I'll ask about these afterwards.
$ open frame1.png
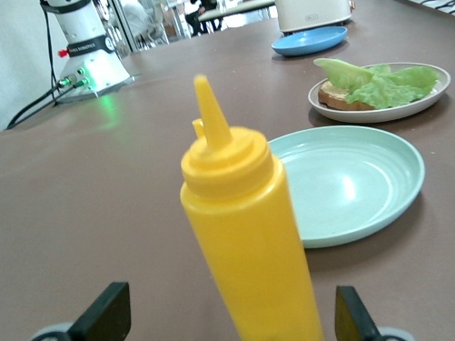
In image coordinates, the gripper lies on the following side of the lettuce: left.
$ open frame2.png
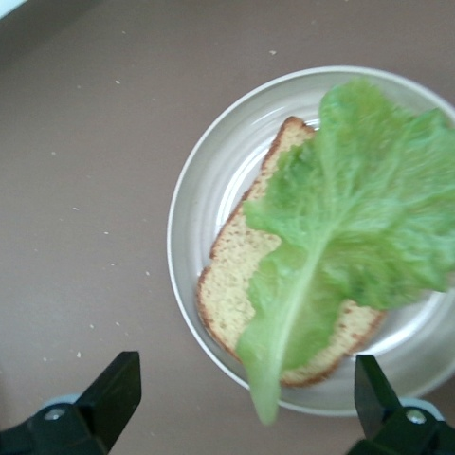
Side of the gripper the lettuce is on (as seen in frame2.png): right
